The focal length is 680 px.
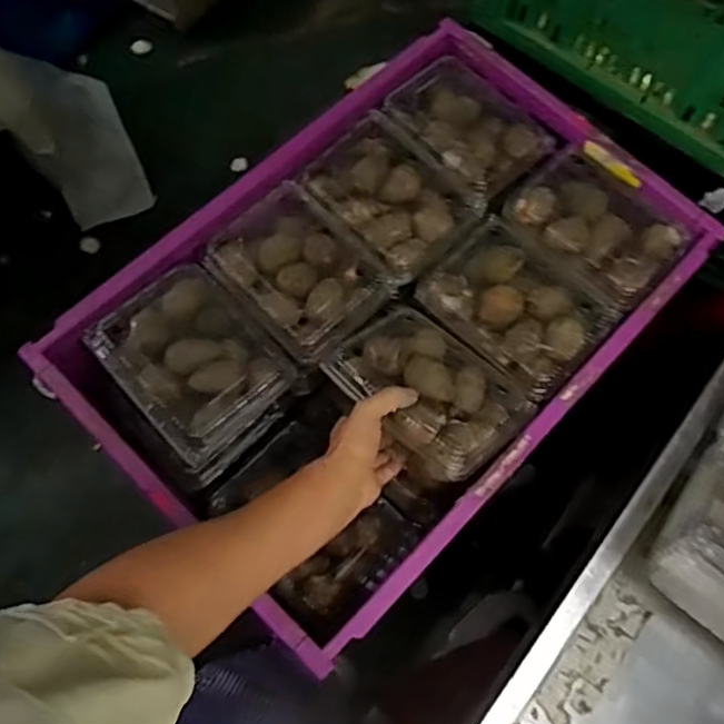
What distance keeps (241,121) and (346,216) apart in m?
1.38

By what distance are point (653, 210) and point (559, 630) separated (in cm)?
43.8

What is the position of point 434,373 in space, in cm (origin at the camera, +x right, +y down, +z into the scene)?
(6.6, 1.0, 62.2)

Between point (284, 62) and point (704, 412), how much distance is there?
5.516 feet

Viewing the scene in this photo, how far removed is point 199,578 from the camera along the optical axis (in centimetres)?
42.7

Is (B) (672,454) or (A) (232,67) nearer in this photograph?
(B) (672,454)

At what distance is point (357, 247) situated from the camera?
27.13 inches

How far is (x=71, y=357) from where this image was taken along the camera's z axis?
2.093ft

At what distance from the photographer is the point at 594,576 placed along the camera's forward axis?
0.54m

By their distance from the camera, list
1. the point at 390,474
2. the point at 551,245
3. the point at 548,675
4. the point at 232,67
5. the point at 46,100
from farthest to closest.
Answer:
the point at 232,67 → the point at 46,100 → the point at 551,245 → the point at 390,474 → the point at 548,675

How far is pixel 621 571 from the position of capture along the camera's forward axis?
56.1cm

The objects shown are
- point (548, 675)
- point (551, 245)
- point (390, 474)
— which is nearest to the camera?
point (548, 675)

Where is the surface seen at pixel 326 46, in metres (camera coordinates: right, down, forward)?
(-0.103, -0.911, 1.947)

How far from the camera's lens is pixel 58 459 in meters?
1.42

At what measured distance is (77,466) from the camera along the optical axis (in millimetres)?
1435

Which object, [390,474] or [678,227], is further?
[678,227]

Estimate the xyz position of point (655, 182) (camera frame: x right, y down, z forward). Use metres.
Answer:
(0.309, -0.188, 0.712)

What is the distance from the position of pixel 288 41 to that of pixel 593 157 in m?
1.42

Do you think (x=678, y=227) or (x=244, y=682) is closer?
(x=244, y=682)

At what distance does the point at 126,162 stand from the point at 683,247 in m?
1.23

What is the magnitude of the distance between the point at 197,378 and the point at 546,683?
1.295ft

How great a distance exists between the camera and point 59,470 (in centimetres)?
142.4

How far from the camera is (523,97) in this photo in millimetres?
764
